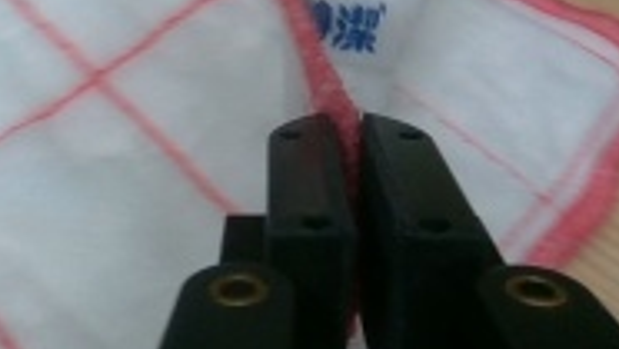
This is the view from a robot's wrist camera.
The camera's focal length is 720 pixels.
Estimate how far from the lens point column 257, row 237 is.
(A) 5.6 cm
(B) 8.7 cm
B

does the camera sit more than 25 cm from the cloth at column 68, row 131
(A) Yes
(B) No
B

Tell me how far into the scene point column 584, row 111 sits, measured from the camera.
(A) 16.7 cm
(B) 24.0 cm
A

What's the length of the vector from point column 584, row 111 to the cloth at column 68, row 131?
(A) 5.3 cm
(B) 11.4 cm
B

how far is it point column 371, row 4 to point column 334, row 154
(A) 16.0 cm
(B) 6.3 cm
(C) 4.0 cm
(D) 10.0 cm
B

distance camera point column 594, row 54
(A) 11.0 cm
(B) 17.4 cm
B

